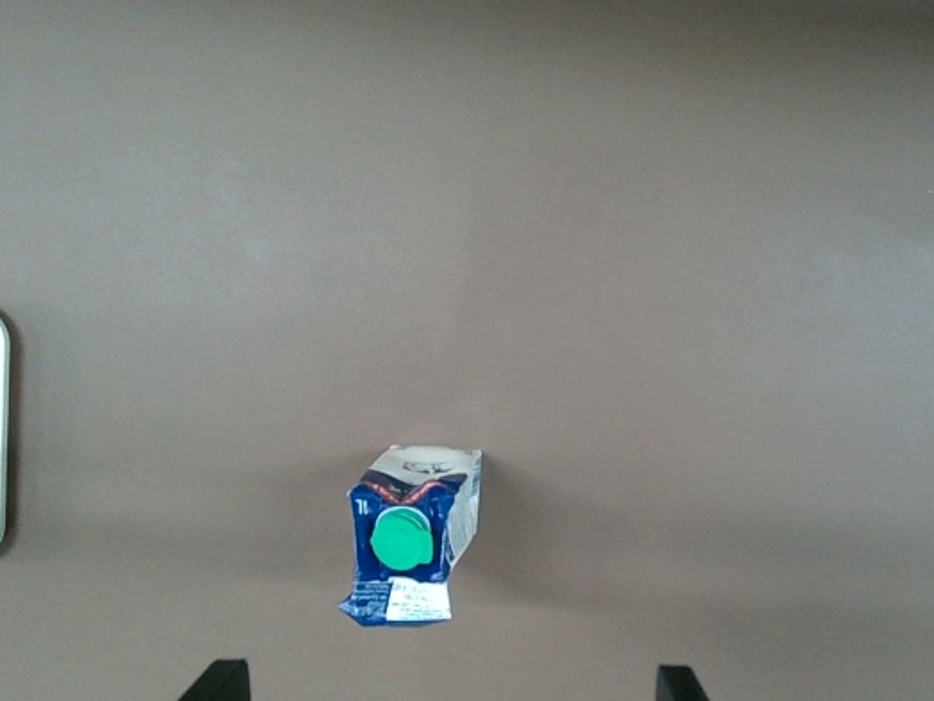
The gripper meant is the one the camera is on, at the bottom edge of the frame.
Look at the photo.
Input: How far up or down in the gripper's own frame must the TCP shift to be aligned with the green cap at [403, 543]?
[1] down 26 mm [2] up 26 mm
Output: [1]
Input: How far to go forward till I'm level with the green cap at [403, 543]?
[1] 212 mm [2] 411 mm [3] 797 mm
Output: [1]
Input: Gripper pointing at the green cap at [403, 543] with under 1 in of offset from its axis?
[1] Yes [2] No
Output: [2]
